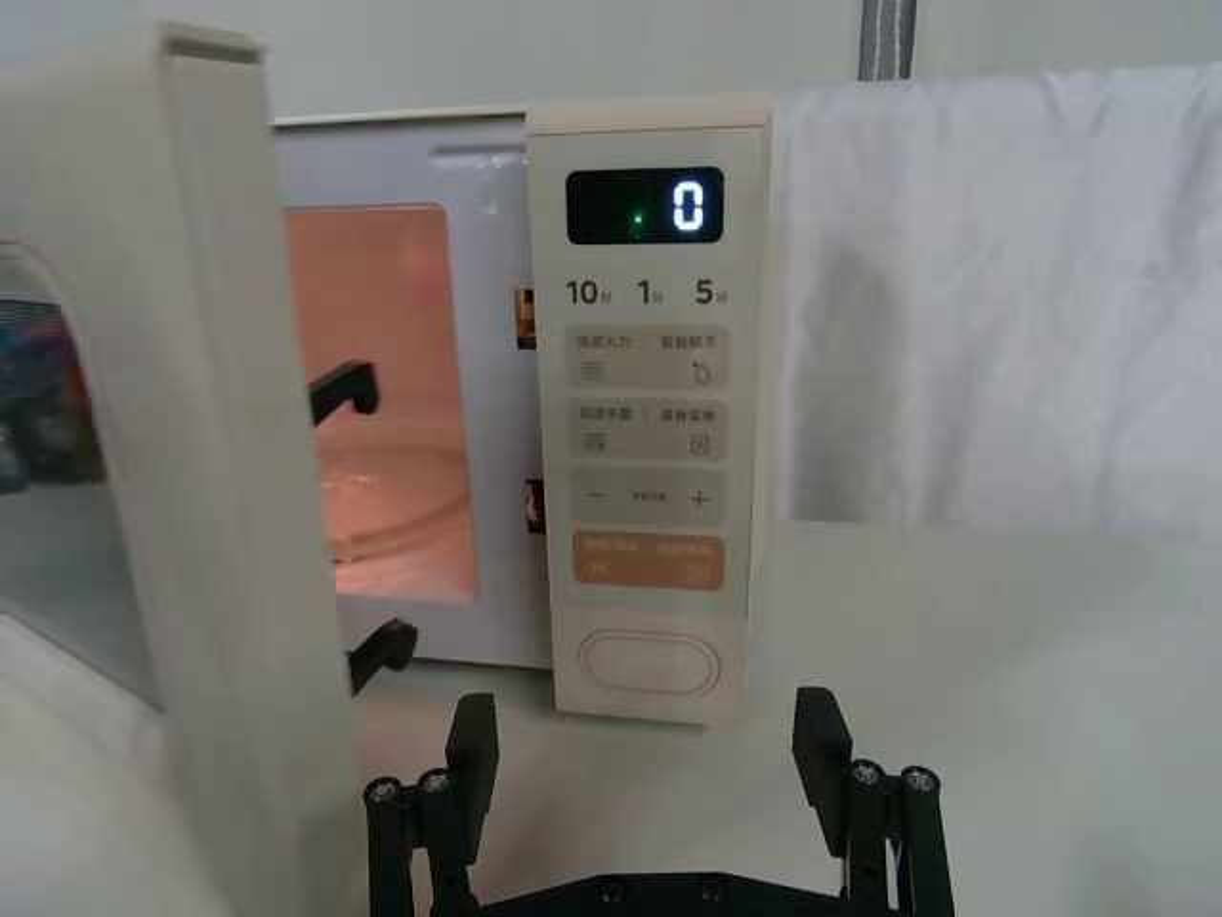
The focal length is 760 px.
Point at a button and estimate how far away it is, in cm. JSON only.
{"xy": [650, 663], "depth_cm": 30.7}
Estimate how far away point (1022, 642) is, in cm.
38.7
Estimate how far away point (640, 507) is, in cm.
28.4
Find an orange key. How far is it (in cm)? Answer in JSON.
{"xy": [650, 564], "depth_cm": 29.1}
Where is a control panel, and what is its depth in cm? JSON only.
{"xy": [646, 411], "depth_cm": 27.2}
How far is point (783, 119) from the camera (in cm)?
57.4
